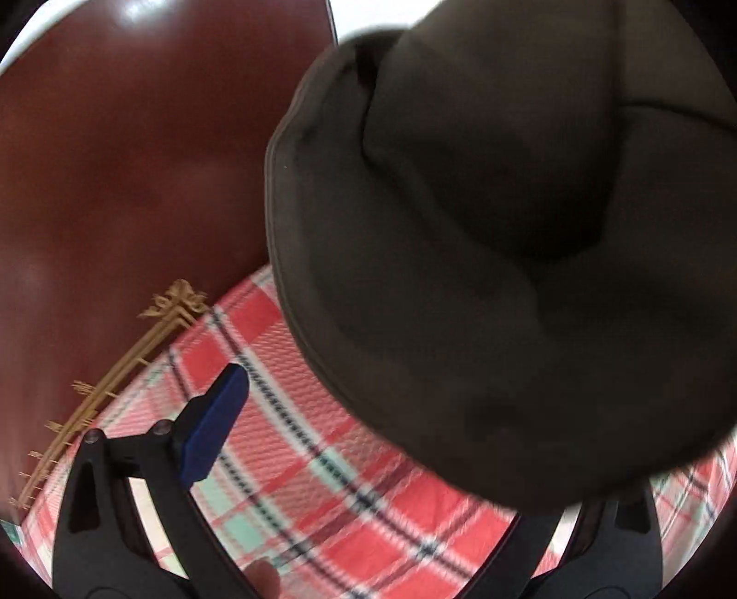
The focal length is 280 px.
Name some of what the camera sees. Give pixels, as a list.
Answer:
- headboard [129,184]
- hoodie [484,254]
- red plaid bed cover [323,461]

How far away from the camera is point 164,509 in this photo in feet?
0.13

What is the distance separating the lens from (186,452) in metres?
0.06

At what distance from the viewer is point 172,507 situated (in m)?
0.04

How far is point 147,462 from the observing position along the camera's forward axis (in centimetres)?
5.2

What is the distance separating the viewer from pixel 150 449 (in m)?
0.06

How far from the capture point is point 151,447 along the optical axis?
2.25 inches

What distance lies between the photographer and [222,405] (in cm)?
8.5

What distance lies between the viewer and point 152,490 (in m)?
0.04
